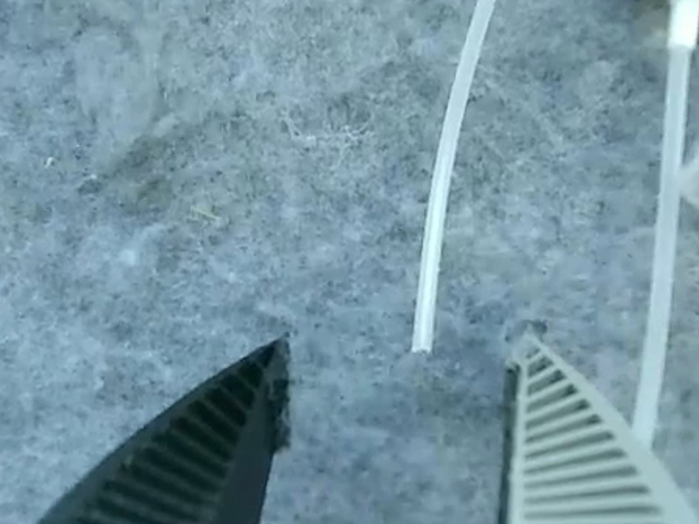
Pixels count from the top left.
Is pixel [495, 5] nearer than 40 centimetres to the camera or not?
Yes.
distance camera pixel [587, 261]
A rough figure will do. Don't use digits.
Sixteen centimetres.
Report the depth value at pixel [442, 97]. A rough figure will do. Don't use digits.
Sixteen centimetres.
From this vantage point, how far off is pixel [425, 432]? A rough figure will do. Don't use digits.
Sixteen centimetres.
If I'm looking through this camera, how far away is pixel [679, 286]? A rough figure will do. Don't use digits.
Fifteen centimetres.
